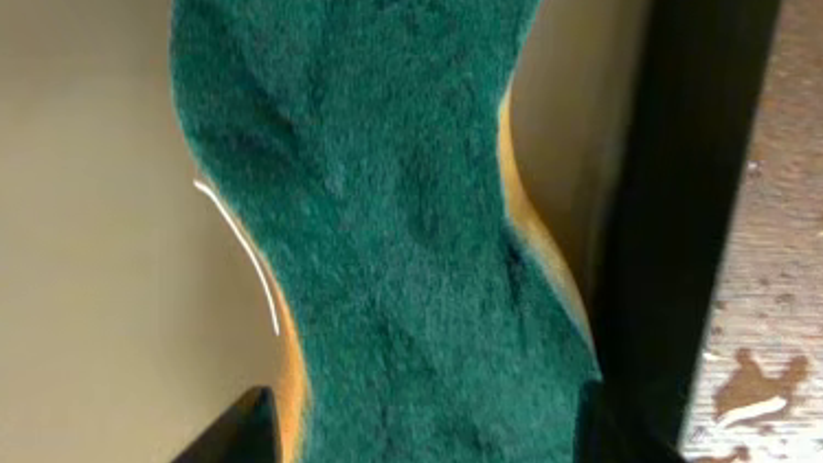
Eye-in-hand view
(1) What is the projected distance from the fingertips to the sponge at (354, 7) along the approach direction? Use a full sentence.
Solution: The along-axis distance from the fingertips to the sponge at (354, 7) works out to 1.8 inches.
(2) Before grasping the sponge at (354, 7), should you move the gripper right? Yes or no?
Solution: no
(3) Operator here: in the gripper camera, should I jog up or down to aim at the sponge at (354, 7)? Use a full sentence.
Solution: For the jaws to point directly at the sponge at (354, 7), the camera frame direction is up.
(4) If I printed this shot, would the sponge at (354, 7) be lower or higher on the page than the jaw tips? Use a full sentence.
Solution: In the shot, the sponge at (354, 7) appears higher than the jaw tips.
